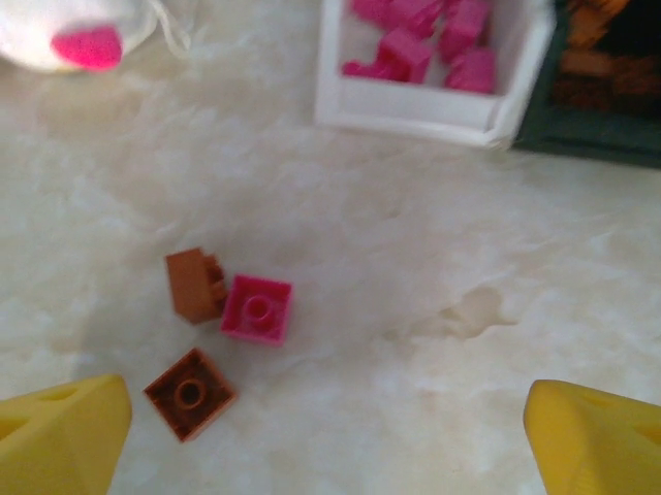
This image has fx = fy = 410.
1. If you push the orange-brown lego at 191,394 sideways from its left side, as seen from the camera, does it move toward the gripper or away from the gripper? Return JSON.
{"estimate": "toward the gripper"}
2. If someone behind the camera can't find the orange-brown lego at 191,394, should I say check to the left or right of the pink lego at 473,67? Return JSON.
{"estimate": "left"}
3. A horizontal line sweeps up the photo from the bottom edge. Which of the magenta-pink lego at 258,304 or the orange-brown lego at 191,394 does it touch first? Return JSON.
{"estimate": "the orange-brown lego"}
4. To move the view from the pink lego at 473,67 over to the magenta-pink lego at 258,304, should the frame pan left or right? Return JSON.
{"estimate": "left"}
